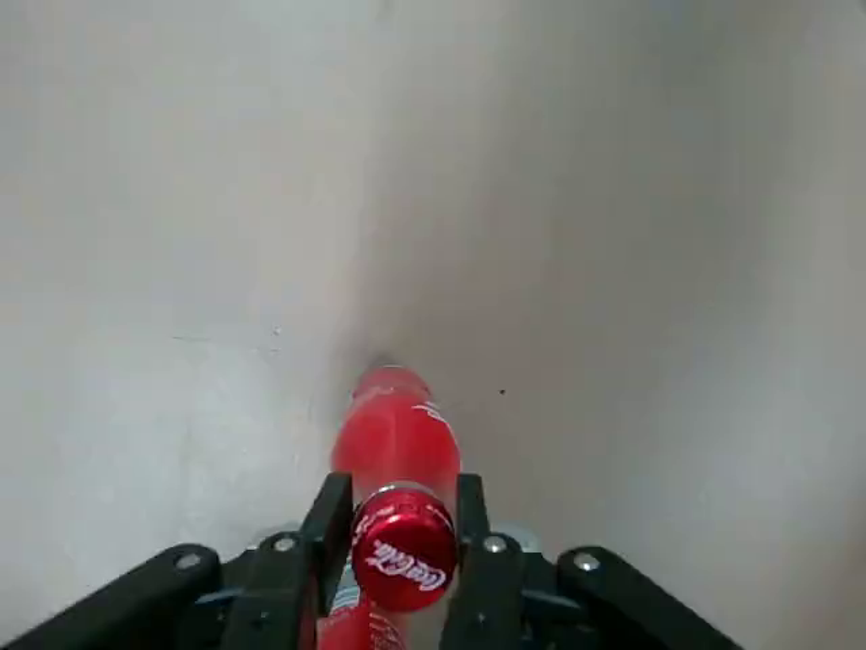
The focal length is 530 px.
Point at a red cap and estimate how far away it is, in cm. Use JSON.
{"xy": [403, 542], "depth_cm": 12.6}
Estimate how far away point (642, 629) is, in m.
0.08
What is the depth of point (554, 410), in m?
0.32
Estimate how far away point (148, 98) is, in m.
0.29
